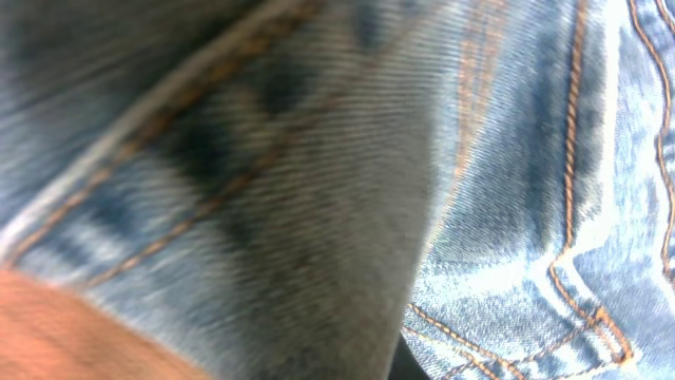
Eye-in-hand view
Q: Tell me: the spot at pixel [504, 319] or the spot at pixel [206, 209], which is nearer the camera?
A: The spot at pixel [206, 209].
Q: distance the spot at pixel [304, 17] and the spot at pixel [385, 125]
In centimetres, please.
A: 4.0cm.
Q: What's the distance to the spot at pixel [304, 17] from the camera position? In centimetres, please.
A: 9.6cm.
